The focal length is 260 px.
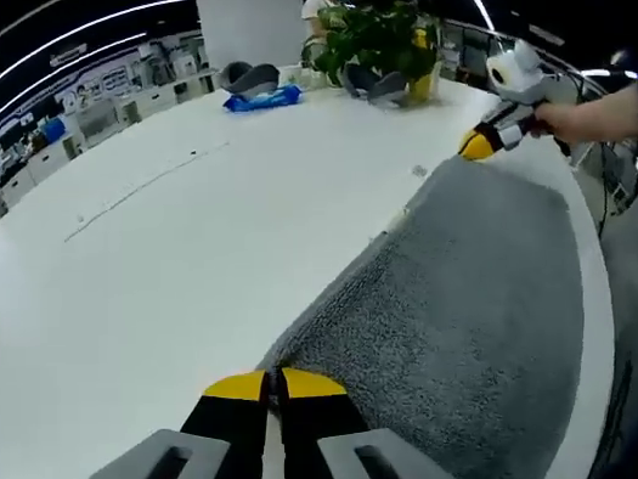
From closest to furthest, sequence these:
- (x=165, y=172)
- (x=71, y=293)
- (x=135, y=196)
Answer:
1. (x=71, y=293)
2. (x=135, y=196)
3. (x=165, y=172)

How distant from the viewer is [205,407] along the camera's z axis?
0.221 feet

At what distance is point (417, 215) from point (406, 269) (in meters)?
0.063

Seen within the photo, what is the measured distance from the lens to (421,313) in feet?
0.431

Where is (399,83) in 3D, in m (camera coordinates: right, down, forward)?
(0.186, -0.339, 0.468)

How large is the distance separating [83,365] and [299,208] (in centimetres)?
22.3

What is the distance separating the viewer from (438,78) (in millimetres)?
608

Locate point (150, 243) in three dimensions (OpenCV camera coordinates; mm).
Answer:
(-154, 2, 200)

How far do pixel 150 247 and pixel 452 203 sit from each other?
0.919 ft

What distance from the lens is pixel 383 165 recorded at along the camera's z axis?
289mm

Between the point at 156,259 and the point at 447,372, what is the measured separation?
0.224 m

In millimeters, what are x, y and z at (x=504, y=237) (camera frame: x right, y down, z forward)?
(164, -4, 181)

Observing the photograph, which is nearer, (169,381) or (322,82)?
(169,381)

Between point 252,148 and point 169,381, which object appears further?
point 252,148

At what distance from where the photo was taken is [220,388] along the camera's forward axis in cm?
8.0

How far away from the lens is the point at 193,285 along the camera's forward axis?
0.166 meters

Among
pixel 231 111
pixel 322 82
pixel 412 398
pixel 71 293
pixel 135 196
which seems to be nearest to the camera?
pixel 412 398

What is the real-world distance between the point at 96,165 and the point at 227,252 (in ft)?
1.680

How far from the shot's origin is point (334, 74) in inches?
21.95

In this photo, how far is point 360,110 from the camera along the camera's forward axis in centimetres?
48.5

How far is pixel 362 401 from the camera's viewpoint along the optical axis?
10.0 centimetres

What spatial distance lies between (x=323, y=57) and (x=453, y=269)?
0.628 meters
